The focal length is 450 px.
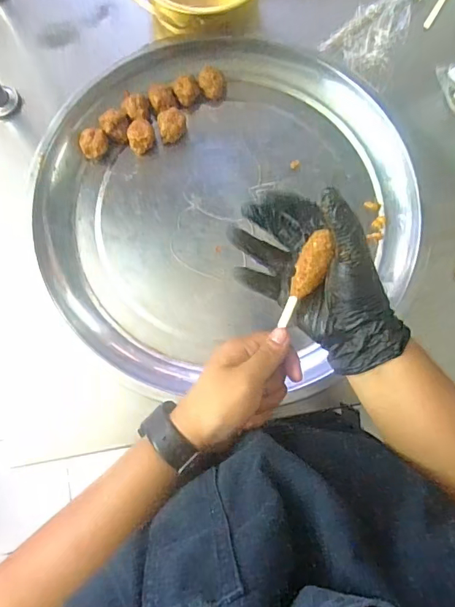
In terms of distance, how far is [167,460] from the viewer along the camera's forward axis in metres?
0.347

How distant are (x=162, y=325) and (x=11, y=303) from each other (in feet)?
4.139

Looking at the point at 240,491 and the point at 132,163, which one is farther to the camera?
the point at 132,163

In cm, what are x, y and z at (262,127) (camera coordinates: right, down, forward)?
(4.8, -23.9, 61.2)

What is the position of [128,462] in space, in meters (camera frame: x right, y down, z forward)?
(-0.078, 0.125, 0.355)

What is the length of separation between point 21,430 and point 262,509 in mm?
1514

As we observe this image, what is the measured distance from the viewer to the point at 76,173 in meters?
0.583

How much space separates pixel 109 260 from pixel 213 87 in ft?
0.892

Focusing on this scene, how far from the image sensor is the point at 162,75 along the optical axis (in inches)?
23.96

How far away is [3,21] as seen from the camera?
26.75 inches

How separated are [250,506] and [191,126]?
501 mm

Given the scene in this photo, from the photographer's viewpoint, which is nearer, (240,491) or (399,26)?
(240,491)

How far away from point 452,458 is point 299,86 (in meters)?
0.498

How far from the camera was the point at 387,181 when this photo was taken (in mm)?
573

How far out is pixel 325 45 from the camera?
0.639 metres

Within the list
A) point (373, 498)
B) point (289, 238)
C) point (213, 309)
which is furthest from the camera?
point (213, 309)

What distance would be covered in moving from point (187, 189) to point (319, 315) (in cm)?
30.1

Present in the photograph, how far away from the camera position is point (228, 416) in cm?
35.0

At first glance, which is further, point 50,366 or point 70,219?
point 50,366

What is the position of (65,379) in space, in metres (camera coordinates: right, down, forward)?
(-0.595, 0.281, 1.659)

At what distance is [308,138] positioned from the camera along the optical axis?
1.982 ft

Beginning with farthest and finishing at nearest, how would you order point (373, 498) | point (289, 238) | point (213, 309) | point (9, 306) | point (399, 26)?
point (9, 306)
point (399, 26)
point (213, 309)
point (289, 238)
point (373, 498)

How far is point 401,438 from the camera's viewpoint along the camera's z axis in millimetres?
352
